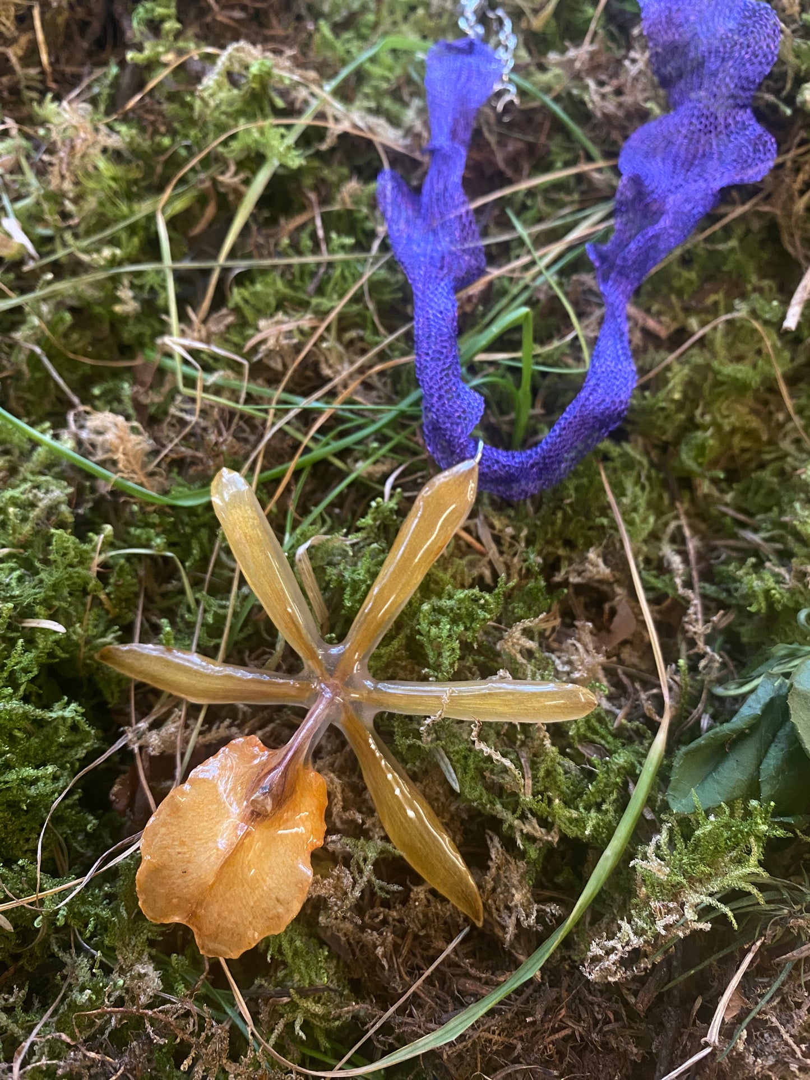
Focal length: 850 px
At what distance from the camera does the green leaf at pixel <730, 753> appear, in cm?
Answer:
12.2
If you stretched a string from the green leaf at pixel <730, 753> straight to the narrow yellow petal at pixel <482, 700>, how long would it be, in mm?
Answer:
38
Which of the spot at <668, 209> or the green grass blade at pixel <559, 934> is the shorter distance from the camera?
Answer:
green grass blade at pixel <559, 934>
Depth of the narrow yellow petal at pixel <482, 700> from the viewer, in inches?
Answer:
4.6
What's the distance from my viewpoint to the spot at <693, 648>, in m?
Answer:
0.137
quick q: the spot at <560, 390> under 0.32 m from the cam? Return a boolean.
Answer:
True
